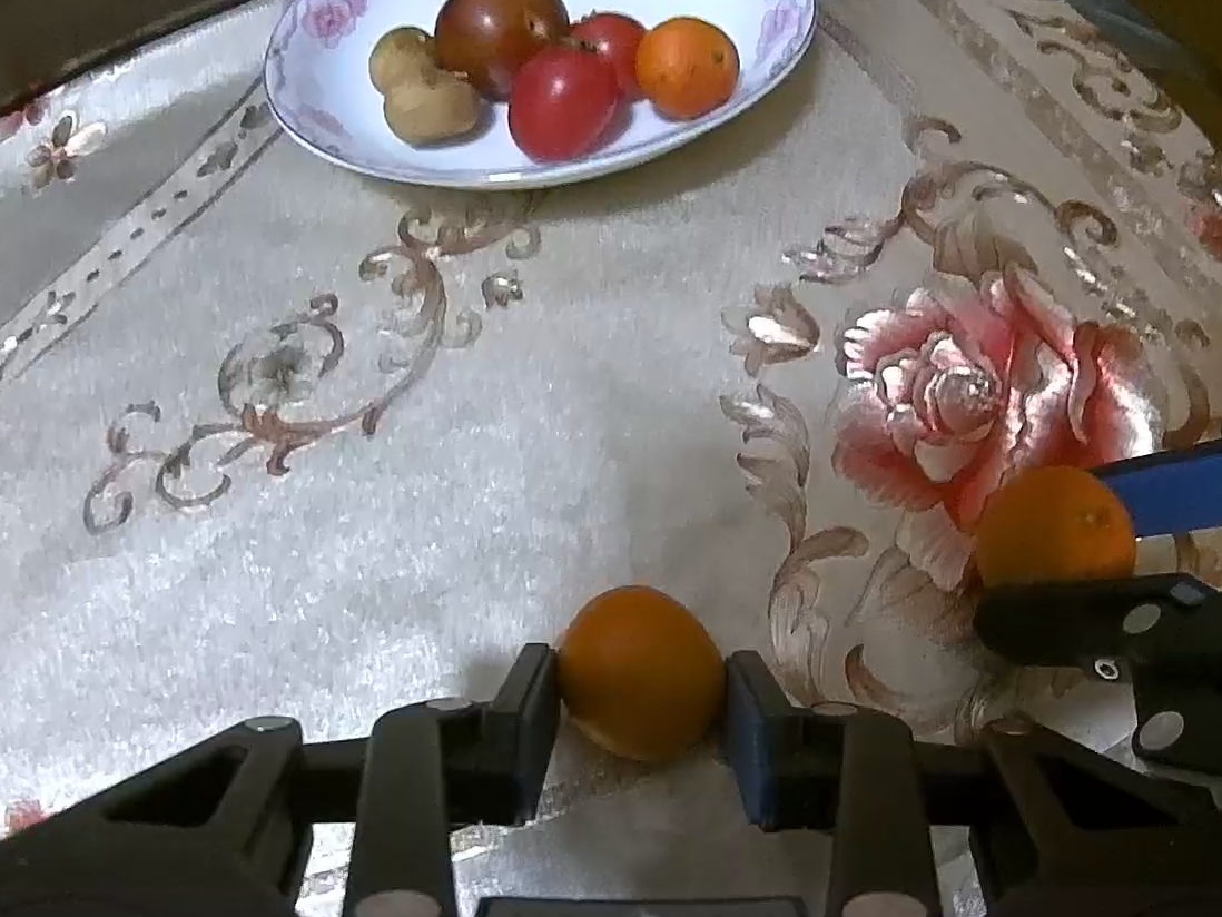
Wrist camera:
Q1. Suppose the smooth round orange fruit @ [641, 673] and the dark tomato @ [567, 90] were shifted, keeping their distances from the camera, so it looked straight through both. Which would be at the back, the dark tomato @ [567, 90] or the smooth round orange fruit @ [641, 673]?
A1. The dark tomato

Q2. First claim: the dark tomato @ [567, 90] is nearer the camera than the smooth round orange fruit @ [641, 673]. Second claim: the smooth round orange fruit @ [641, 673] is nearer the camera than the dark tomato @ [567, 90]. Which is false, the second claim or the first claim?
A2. The first claim

